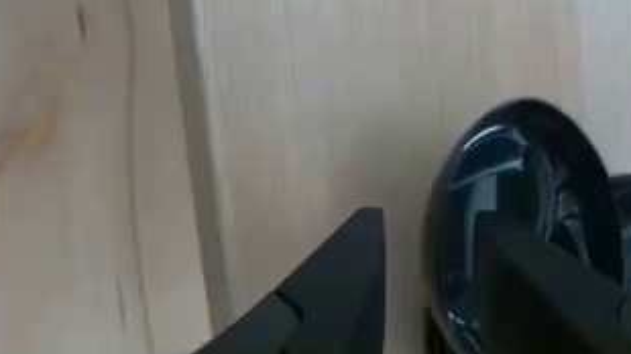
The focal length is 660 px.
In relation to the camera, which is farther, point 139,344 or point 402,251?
point 139,344

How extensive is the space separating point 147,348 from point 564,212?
0.254 metres

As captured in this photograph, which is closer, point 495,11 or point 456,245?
point 456,245

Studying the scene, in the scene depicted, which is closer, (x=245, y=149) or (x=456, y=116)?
(x=245, y=149)

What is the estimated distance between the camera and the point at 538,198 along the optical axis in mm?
133

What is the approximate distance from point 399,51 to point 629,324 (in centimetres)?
8.7

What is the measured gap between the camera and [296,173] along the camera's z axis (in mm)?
129

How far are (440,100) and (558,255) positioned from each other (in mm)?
70

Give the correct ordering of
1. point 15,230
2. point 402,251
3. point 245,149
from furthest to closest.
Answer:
point 15,230, point 402,251, point 245,149

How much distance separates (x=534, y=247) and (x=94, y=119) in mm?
262

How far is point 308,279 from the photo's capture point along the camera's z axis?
0.261ft

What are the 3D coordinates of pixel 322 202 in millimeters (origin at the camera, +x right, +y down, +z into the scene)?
(2, 5, 133)

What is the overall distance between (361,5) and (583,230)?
6.7 cm

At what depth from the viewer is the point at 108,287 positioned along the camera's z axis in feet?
1.066

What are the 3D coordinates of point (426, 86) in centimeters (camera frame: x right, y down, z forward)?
(2.5, -2.0, 14.6)

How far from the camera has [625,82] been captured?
18.6cm

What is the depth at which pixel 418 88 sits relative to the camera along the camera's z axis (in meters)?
0.144

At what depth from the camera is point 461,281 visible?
12.4 cm

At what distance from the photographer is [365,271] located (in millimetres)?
81

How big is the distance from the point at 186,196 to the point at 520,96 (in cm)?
21.2

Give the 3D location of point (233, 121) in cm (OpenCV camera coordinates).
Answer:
(-1.5, -1.0, 12.2)

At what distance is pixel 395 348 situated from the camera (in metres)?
0.146

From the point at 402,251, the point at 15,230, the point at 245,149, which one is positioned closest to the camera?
the point at 245,149
